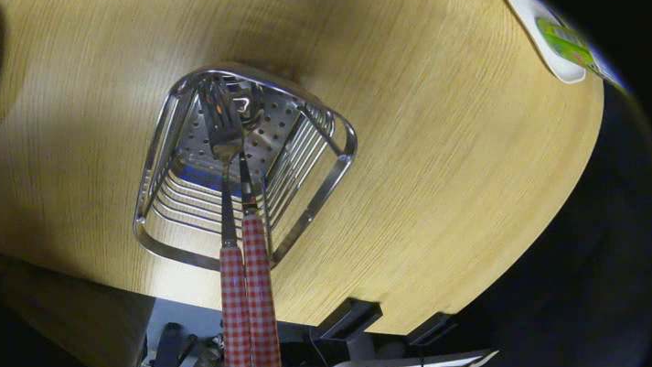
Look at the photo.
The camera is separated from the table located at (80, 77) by fifteen centimetres.
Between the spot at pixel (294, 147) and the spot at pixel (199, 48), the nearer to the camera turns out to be the spot at pixel (199, 48).
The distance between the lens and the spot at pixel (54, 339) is seventeen centimetres.
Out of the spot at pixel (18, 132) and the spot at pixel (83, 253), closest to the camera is the spot at pixel (18, 132).
